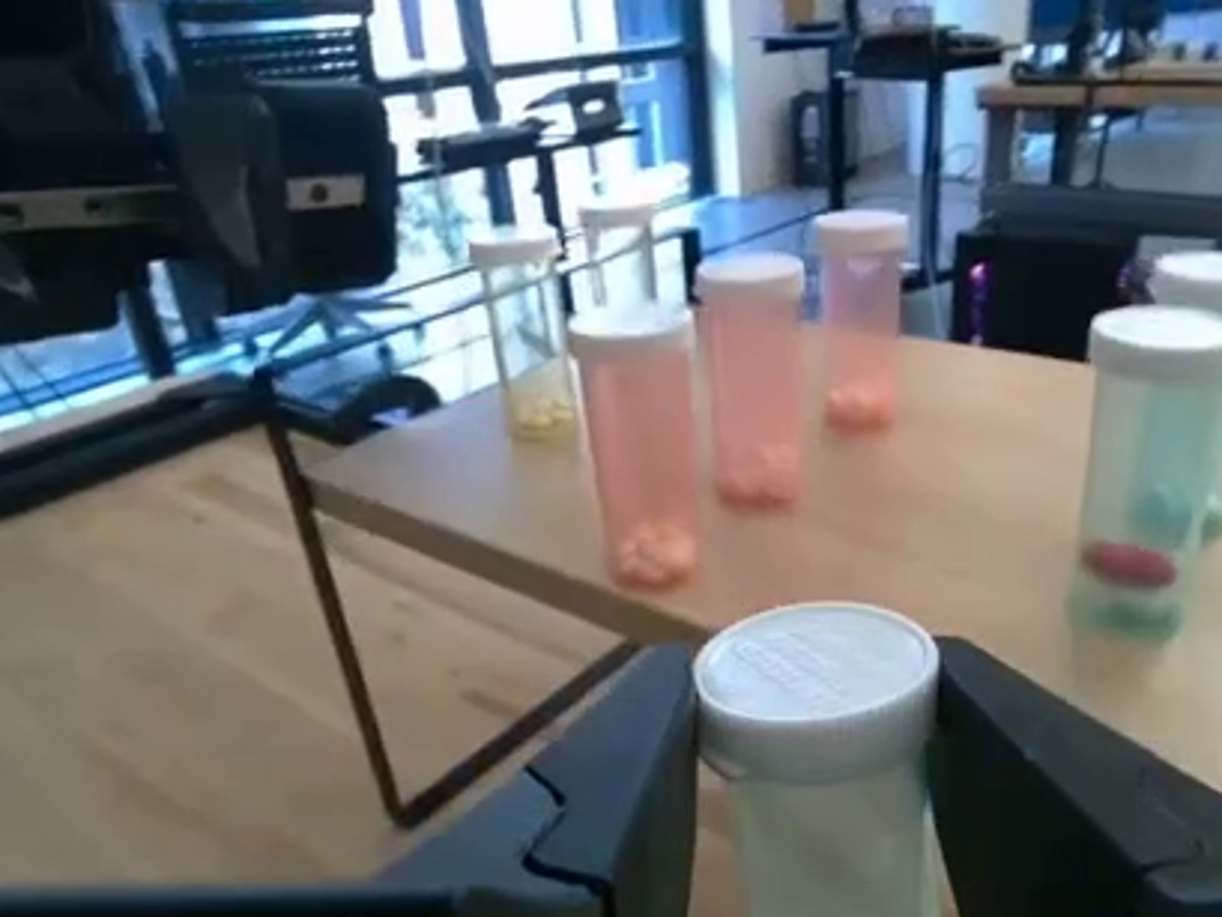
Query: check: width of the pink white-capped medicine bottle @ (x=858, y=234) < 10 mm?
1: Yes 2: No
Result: 2
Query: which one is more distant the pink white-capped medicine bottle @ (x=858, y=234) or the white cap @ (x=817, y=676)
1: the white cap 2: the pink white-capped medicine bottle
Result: 2
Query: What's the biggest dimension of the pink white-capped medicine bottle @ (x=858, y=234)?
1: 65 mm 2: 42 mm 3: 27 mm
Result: 1
